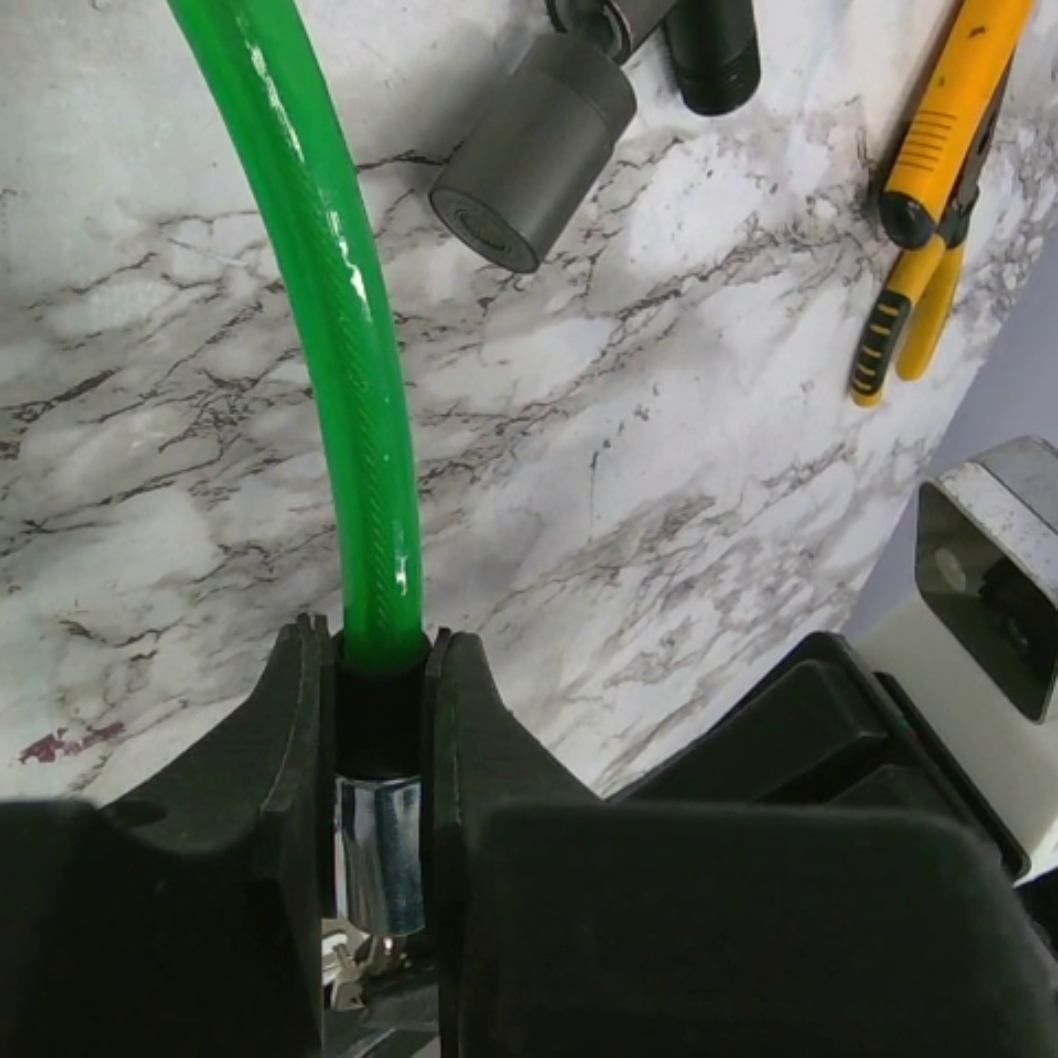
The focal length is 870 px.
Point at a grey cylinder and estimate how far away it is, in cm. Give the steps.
Pixel: (521, 175)
Endpoints: (483, 114), (591, 187)
Size in pixels = √((591 - 483)² + (187 - 114)²) = 130 px
Real size ≈ 2.7 cm
Distance from the camera = focal length × real size / size in pixels = 870 × 2.7 / 130 = 18.1 cm
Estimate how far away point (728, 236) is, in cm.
28.5
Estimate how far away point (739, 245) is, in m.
0.293
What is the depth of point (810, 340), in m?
0.368
